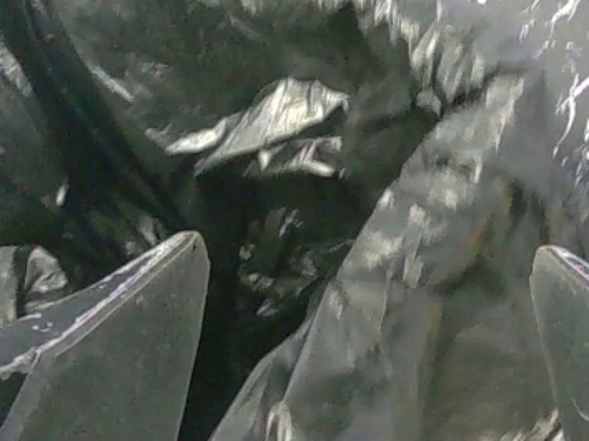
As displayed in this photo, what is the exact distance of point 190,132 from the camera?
343 millimetres

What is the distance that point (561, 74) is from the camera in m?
0.509

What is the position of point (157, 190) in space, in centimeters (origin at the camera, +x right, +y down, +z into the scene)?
(-7.8, -1.8, 38.9)

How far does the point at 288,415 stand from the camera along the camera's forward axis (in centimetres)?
17.0

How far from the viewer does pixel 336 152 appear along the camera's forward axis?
313mm

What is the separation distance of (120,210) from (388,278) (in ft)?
0.887

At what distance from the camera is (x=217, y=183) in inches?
14.52

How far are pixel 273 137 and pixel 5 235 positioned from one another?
0.148 metres

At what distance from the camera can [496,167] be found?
16.2 centimetres

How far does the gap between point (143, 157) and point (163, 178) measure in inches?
0.65

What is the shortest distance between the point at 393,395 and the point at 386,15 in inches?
4.16

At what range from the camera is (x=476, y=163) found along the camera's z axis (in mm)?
162

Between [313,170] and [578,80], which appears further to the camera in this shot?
[578,80]

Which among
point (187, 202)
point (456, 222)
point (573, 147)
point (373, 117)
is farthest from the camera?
point (573, 147)

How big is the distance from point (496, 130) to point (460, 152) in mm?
11

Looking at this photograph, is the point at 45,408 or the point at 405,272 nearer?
the point at 45,408

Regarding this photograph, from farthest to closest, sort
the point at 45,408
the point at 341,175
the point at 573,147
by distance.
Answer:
the point at 573,147 → the point at 341,175 → the point at 45,408

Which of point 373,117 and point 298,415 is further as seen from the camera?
point 373,117

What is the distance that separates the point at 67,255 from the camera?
14.72 inches

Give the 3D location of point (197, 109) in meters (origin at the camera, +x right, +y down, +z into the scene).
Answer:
(-0.048, -0.056, 0.330)

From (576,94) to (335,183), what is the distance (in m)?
0.281

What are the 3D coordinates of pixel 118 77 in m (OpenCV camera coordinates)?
(-0.086, -0.071, 0.327)

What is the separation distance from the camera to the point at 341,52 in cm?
21.7
